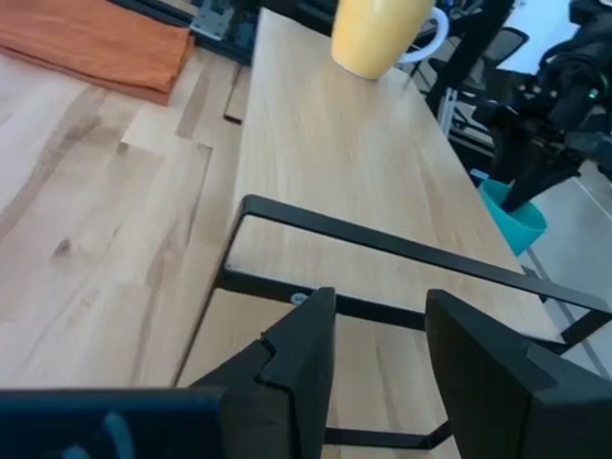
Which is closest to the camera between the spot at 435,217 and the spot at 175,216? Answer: spot at 435,217
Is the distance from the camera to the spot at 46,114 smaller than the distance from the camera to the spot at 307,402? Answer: No.
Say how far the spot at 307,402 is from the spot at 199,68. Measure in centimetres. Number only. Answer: 64.1
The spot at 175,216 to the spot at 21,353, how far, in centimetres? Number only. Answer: 16.5
